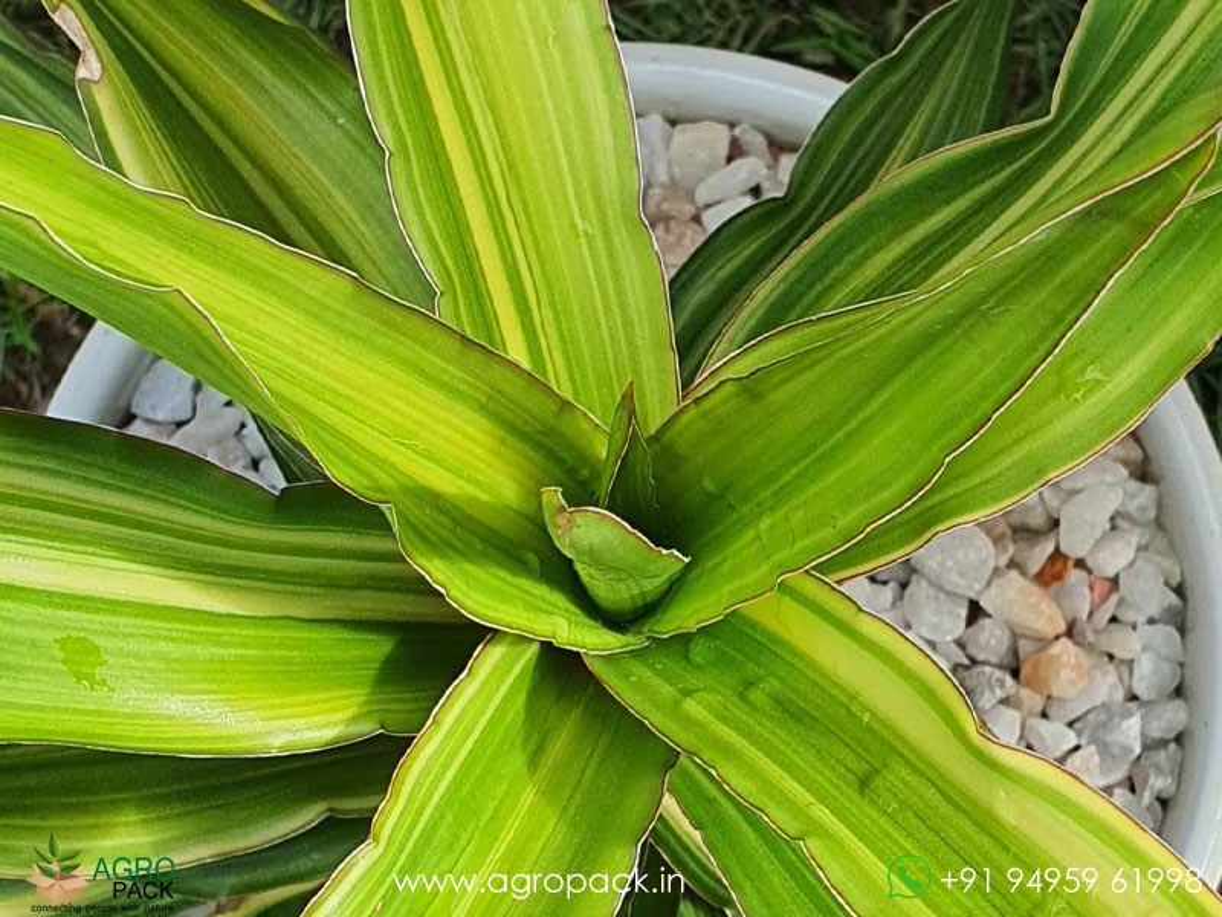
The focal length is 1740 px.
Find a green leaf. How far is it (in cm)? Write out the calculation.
Position in the image: (879, 399)
Endpoints: (640, 624), (1209, 161)
Size in the image = sqrt((1209 - 640)^2 + (624 - 161)^2) = 734 px
Real size ≈ 17.7 cm
Distance from the camera = focal length * real size / size in the image = 1740 * 17.7 / 734 = 42.0 cm
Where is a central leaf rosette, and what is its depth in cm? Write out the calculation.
Position in the image: (619, 529)
Endpoints: (622, 621), (625, 392)
Size in the image = sqrt((625 - 622)^2 + (621 - 392)^2) = 229 px
Real size ≈ 5.8 cm
Distance from the camera = focal length * real size / size in the image = 1740 * 5.8 / 229 = 44.1 cm
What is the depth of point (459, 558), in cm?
44.3
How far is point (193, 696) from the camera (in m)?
0.449
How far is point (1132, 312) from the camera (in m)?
0.482
